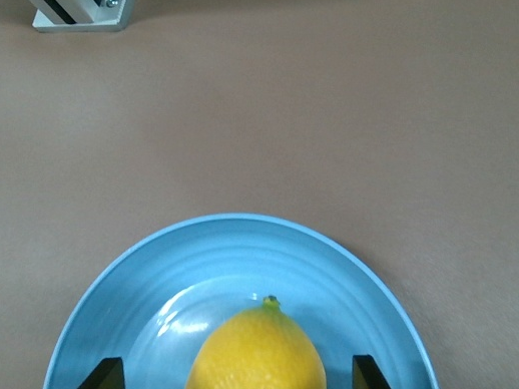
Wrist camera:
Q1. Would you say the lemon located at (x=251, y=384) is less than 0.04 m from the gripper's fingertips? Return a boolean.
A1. True

